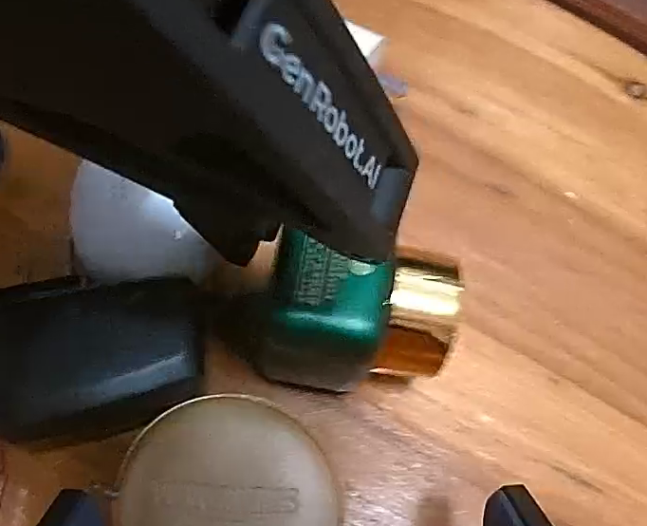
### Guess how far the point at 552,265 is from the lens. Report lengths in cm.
It's 17.3 centimetres away.

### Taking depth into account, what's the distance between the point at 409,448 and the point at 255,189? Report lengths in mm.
Somewhere around 93 millimetres.

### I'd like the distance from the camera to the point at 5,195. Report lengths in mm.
Roughly 166 millimetres.

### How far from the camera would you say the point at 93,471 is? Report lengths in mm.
Close to 133 millimetres.

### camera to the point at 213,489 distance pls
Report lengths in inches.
That's 4.7 inches.

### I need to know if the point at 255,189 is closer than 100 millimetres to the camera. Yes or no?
Yes

